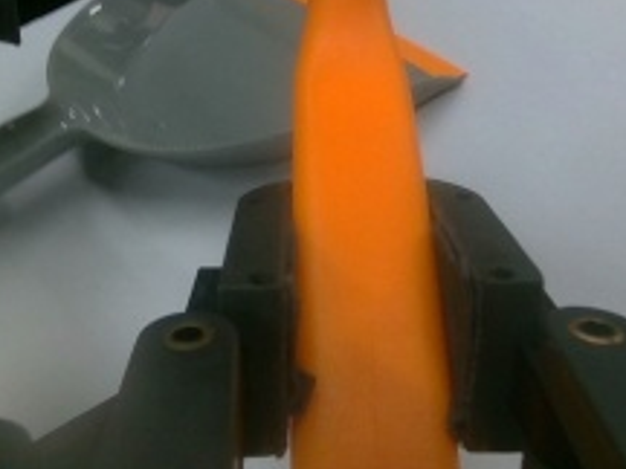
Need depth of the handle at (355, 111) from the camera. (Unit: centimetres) The camera is 8.8 cm from the handle at (355, 111).
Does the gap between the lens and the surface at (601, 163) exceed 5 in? Yes
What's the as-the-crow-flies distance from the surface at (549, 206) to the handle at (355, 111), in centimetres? About 16.2 cm.
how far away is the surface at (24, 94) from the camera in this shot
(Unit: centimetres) It's about 34.0 cm away.
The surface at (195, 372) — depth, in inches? Roughly 2.5 in.
